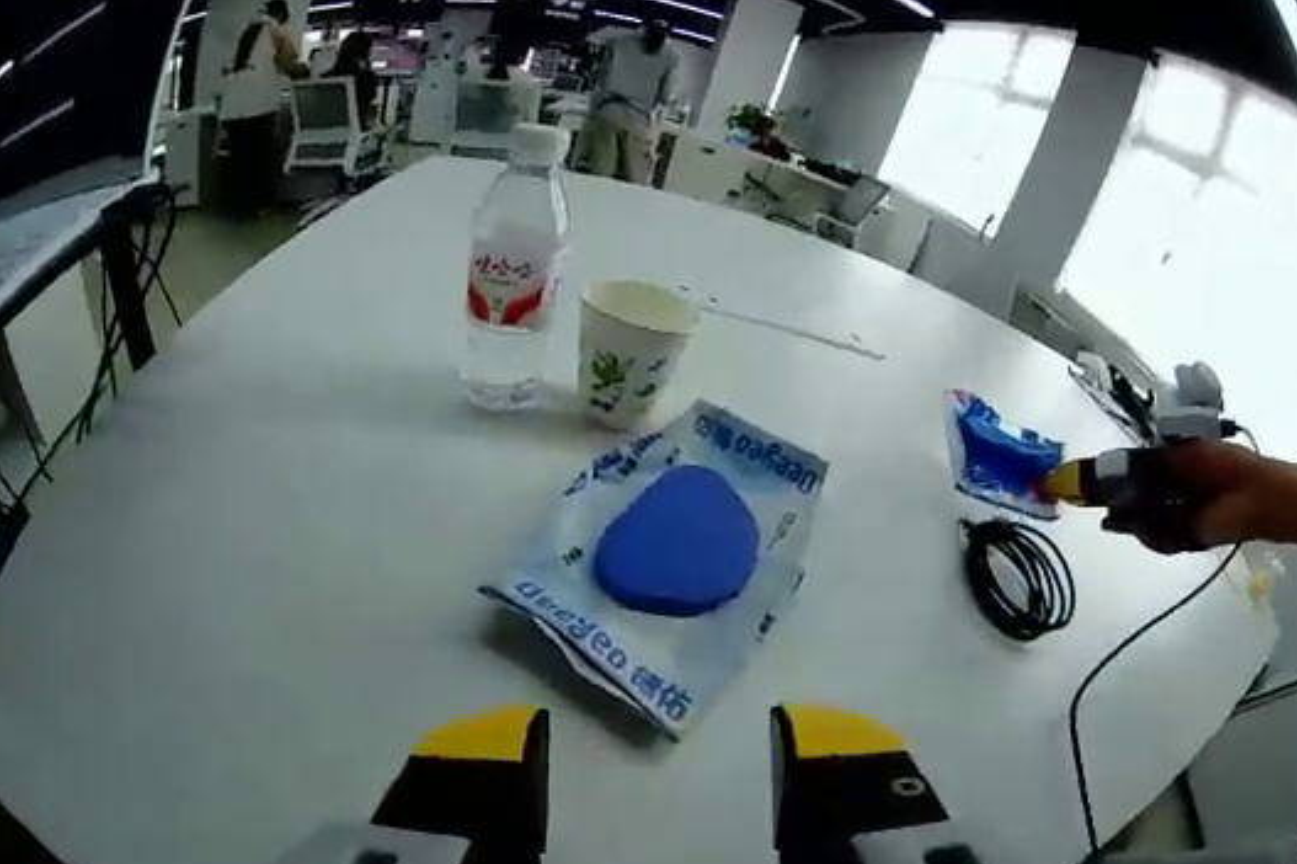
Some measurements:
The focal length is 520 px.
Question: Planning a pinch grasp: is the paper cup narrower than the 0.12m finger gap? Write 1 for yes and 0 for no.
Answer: 1

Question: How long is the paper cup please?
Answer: 0.092m

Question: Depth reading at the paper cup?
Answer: 0.280m

